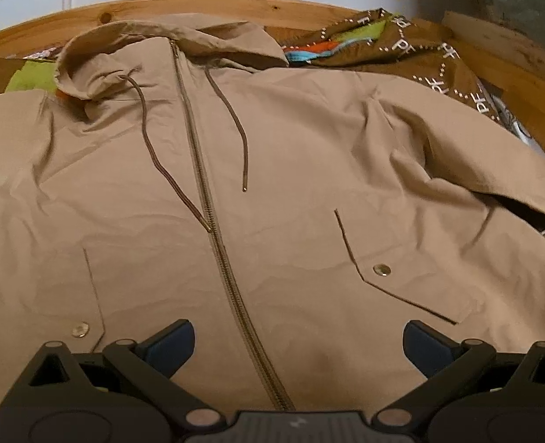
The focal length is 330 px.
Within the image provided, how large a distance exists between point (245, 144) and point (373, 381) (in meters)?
0.272

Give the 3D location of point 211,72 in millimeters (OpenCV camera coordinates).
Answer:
(-89, -212, 422)

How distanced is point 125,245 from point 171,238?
1.63 inches

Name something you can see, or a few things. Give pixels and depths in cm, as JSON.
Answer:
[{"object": "loose drawcords", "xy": [245, 150], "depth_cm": 35.1}, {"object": "patterned bedspread", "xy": [437, 57], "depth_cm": 41.6}, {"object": "tan jacket", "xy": [278, 185], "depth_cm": 33.5}, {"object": "zip", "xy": [222, 257], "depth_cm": 26.9}]

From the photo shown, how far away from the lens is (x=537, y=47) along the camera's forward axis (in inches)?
14.28

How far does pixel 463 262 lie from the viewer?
268 mm

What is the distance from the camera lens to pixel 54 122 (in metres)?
0.336

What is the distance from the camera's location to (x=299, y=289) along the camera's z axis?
24.8 cm

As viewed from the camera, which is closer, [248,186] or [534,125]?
[248,186]

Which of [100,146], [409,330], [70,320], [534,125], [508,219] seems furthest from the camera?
[534,125]

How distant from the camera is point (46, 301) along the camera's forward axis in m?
0.198

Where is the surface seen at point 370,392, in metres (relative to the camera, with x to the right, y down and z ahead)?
(0.060, 0.106, 0.175)

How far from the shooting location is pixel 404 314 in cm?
22.8

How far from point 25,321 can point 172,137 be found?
9.94 inches

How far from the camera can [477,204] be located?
0.283 m

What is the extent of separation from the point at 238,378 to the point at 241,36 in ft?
1.585

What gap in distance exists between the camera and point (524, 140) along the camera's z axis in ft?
1.252

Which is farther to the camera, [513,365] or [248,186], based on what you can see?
[248,186]
